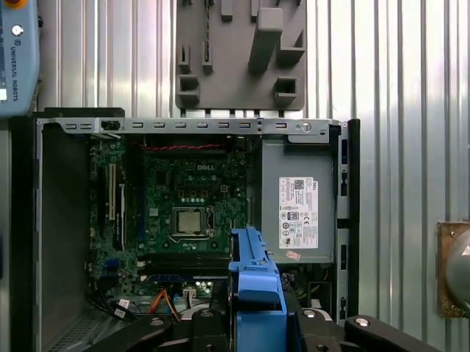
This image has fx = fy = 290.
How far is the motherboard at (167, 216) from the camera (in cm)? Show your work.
Physical size ~ 24.1 cm
Endpoints: (90, 216), (246, 218)
Size in pixels = sqrt((246 - 90)**2 + (218 - 216)**2) = 156 px
Distance from the camera = focal length * physical size / size in pixels = 290 * 24.1 / 156 = 44.8 cm
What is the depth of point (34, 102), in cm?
44.8
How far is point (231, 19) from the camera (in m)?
0.457
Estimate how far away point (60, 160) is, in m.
0.348
